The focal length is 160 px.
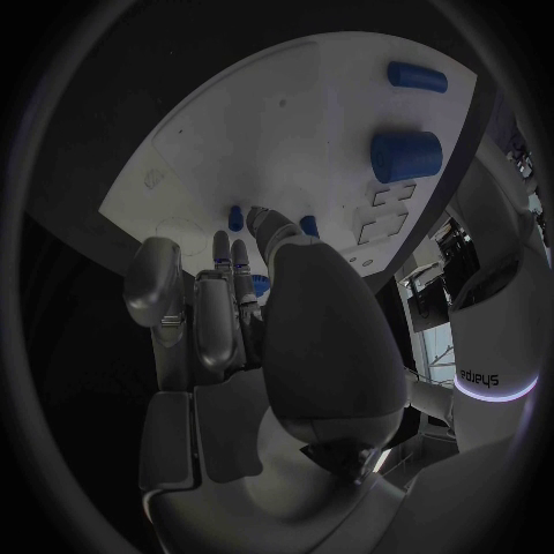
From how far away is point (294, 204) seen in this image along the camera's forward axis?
0.440 feet

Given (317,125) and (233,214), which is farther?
(233,214)

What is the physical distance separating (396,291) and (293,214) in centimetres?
163.4

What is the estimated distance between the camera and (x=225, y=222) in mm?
137

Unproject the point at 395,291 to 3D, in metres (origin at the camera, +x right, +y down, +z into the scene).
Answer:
(1.204, 0.118, 1.252)

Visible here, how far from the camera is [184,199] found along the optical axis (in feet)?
0.393

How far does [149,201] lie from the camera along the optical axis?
0.361ft

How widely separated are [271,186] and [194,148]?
6.1cm

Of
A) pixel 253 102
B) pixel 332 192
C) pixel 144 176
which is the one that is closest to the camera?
pixel 253 102

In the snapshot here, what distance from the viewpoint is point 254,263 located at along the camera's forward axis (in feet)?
0.748

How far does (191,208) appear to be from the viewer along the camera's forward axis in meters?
0.130

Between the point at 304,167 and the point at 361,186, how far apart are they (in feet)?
0.247

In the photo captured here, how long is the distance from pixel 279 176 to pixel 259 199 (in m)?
0.024

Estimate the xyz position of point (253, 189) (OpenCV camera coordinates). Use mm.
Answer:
(-16, -54, 114)

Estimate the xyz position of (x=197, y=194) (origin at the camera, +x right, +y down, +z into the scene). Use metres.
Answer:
(-0.058, -0.051, 0.106)

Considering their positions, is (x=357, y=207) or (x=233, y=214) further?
(x=357, y=207)

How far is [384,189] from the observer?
12.5 centimetres

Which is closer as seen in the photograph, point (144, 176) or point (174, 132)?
point (174, 132)

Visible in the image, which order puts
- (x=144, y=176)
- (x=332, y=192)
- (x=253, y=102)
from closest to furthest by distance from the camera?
(x=253, y=102) → (x=144, y=176) → (x=332, y=192)

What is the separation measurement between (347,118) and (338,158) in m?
0.031

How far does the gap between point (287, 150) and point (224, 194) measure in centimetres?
5.5

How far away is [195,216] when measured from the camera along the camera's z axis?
0.139m

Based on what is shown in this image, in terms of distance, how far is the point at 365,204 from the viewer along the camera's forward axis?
0.156 meters
